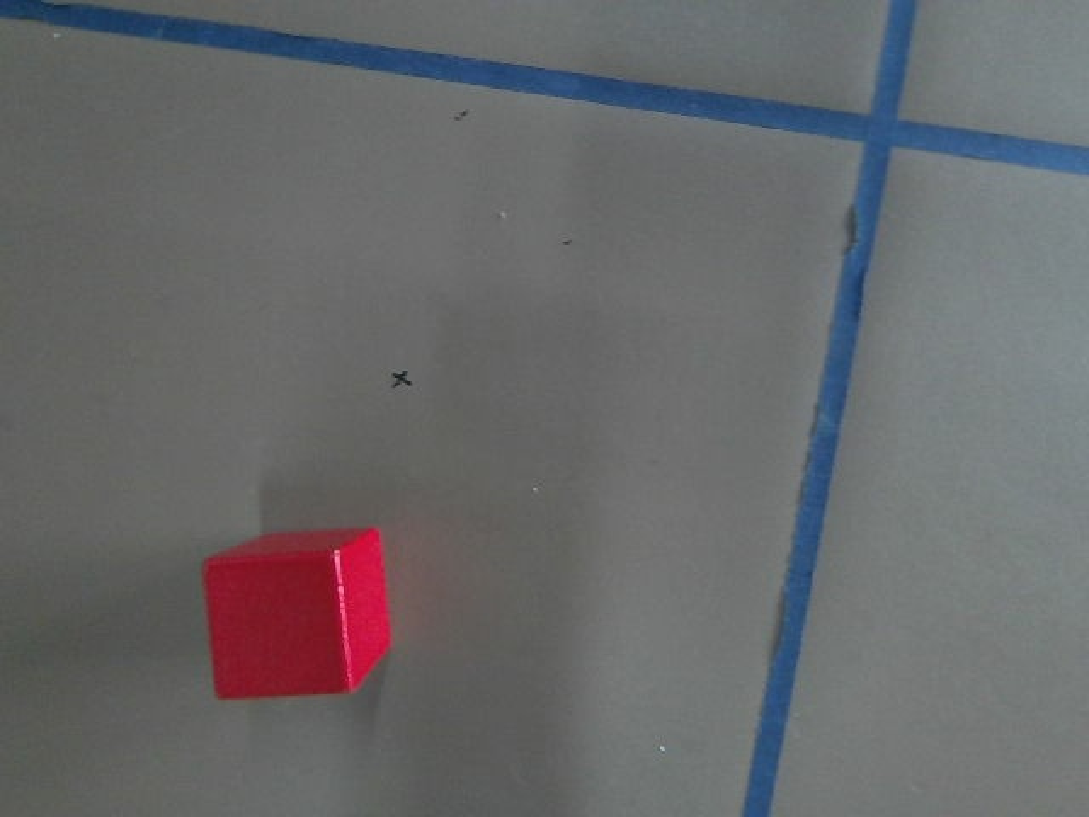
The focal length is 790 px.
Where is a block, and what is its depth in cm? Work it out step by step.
Position in the image: (296, 599)
Opposite edges: (208, 619), (386, 607)
Size in the image = √((386 − 208)² + (619 − 607)²) = 178 px
True size ≈ 6.5 cm
Distance from the camera = focal length × true size / size in the image = 790 × 6.5 / 178 = 28.8 cm
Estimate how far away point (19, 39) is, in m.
0.32
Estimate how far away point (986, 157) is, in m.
0.29
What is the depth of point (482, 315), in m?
0.31
